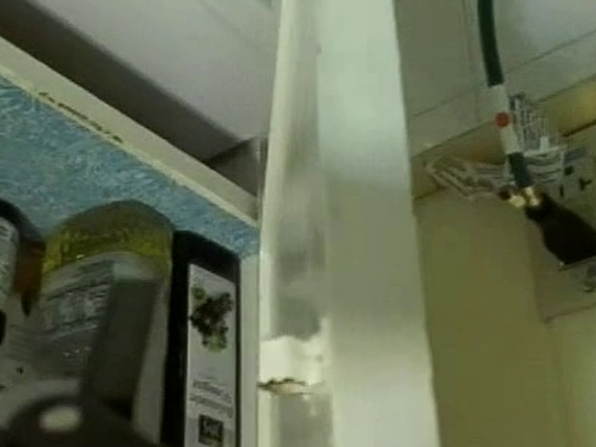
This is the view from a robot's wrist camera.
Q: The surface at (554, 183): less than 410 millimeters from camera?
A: No
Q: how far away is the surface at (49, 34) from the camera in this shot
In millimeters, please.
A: Around 699 millimeters
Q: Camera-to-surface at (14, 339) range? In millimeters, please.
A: Around 692 millimeters
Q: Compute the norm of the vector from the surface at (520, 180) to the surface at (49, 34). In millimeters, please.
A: Around 338 millimeters
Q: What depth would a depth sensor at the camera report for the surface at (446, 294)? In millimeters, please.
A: Around 662 millimeters
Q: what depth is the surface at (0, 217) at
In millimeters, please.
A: Around 695 millimeters
